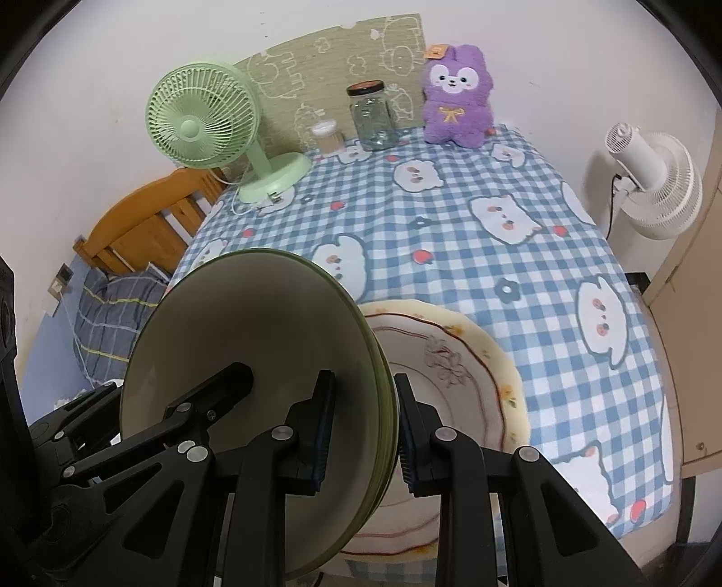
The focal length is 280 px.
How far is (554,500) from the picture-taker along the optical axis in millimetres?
47

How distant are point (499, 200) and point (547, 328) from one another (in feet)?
0.665

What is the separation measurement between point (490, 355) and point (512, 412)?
46 mm

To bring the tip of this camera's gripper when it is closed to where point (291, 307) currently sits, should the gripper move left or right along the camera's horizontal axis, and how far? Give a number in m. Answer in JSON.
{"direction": "left", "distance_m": 0.030}

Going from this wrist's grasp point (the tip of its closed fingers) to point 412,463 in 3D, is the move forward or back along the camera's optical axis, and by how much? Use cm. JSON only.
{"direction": "back", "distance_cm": 6.0}

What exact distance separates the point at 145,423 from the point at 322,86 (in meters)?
0.627

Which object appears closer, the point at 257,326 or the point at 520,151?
the point at 257,326

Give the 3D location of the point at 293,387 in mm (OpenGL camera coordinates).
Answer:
(-32, -38, -130)

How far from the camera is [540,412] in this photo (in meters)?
0.186

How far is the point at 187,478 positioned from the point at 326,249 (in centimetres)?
32.7

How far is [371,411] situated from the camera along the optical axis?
0.260 ft

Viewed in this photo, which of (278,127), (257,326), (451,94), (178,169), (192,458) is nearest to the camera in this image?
(192,458)

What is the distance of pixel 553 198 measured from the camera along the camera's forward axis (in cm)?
30.9

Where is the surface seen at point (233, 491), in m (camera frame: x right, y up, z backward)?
(-0.037, -0.054, -0.064)

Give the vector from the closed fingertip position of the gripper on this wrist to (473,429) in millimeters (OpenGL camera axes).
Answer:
(76, -43, -34)

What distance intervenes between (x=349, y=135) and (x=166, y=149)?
1.286ft

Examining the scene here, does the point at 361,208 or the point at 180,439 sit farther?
the point at 361,208

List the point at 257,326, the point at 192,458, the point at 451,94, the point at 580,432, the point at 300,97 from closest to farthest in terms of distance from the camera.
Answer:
1. the point at 192,458
2. the point at 257,326
3. the point at 580,432
4. the point at 451,94
5. the point at 300,97

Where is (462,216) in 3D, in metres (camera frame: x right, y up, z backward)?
(0.134, 0.121, -0.330)

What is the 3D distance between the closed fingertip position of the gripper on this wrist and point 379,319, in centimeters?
9.6

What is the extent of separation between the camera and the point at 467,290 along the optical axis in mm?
269

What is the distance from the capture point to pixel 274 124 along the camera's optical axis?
0.514 meters

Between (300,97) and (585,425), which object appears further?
(300,97)

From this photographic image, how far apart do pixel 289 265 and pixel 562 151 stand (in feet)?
2.525

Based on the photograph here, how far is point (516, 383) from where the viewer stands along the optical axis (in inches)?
6.73

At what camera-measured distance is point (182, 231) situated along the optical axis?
0.773m

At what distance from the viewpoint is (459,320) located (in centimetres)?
21.0
